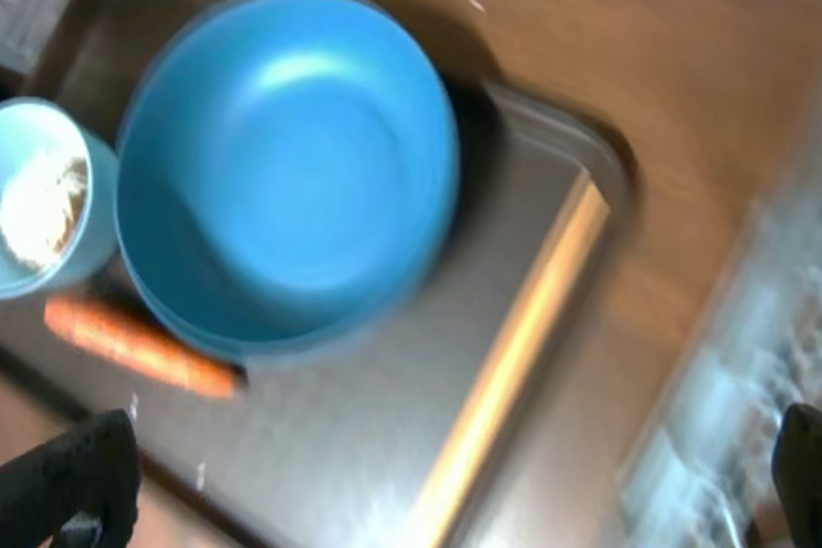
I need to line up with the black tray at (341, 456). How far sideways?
Left: 0.070 metres.

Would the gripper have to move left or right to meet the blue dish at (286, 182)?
Left.

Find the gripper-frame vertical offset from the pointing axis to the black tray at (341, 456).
Down: 0.185 metres.

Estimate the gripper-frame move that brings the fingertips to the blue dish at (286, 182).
Left: 0.109 metres / down: 0.053 metres / forward: 0.281 metres.

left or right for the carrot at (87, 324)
Left.

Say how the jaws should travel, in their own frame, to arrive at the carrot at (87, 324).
Left: 0.228 metres / down: 0.129 metres / forward: 0.239 metres.

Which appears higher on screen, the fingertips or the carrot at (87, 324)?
The carrot at (87, 324).

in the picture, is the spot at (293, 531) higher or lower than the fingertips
Lower.

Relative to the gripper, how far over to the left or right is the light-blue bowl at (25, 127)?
Left: 0.279 metres.

